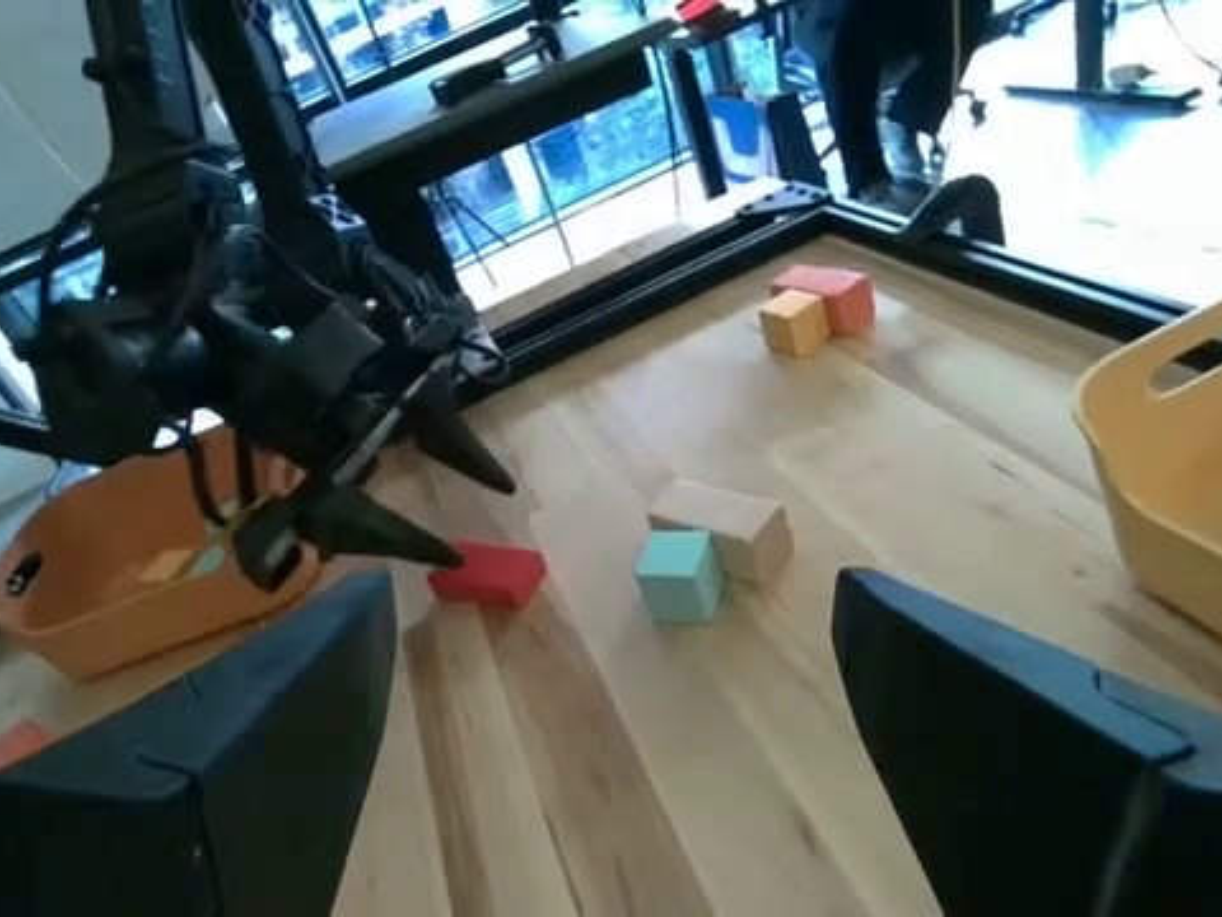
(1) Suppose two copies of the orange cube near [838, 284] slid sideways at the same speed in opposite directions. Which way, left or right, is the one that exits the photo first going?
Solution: right
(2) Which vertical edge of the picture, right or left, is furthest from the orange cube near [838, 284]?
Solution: left
